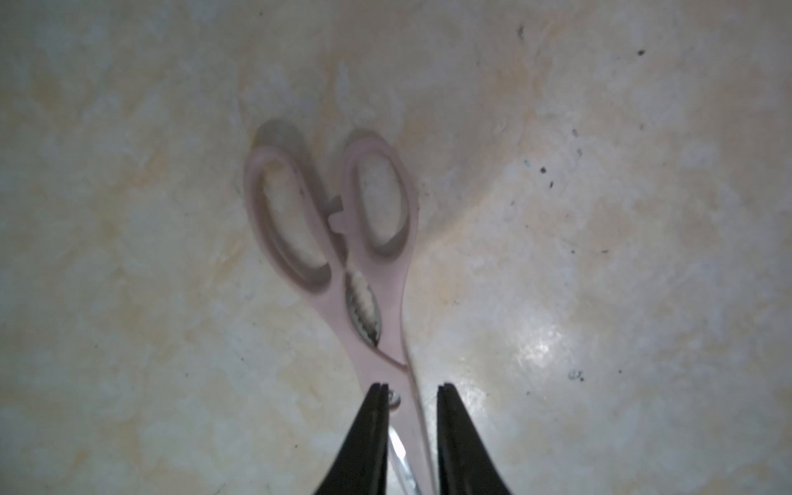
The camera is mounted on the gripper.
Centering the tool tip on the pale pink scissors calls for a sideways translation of 1.0cm left.
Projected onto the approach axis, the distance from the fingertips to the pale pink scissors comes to 3.8cm.
